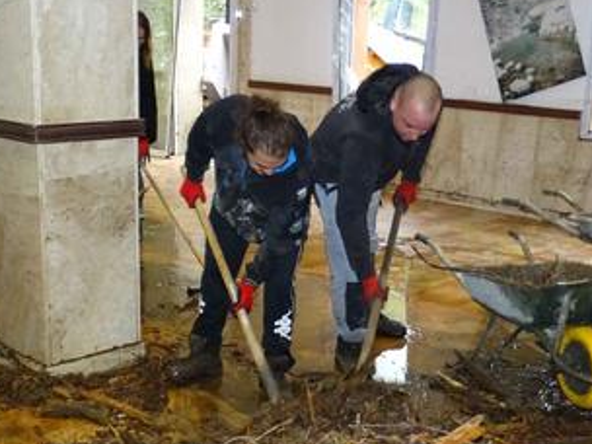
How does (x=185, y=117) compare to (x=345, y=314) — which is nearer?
(x=345, y=314)

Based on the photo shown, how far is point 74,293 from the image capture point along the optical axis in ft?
13.3

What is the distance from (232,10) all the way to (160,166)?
6.93 feet

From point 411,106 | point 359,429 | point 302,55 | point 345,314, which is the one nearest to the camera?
point 359,429

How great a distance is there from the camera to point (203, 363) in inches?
167

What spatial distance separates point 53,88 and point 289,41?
265 inches

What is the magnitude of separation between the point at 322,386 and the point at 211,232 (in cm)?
85

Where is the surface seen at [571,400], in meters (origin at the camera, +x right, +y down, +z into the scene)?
(1.28, 0.83, 3.98)

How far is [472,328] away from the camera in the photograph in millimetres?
5209

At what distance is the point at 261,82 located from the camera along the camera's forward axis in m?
10.7

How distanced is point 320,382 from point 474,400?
30.3 inches

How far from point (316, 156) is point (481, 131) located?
4.69 meters

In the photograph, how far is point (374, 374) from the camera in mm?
4410

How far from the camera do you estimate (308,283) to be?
600 centimetres

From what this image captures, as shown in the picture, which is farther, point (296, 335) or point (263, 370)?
point (296, 335)

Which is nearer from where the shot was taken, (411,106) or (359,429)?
(359,429)

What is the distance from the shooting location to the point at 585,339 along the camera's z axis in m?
3.88

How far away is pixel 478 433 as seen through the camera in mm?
2936

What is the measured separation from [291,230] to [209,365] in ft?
2.72

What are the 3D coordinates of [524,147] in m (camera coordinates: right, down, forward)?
(2.17, -0.70, 8.29)

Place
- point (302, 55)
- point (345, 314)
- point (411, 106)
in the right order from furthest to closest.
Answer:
1. point (302, 55)
2. point (345, 314)
3. point (411, 106)

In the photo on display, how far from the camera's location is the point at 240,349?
4.71 meters

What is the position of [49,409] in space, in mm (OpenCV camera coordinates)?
(-1094, 836, 3773)
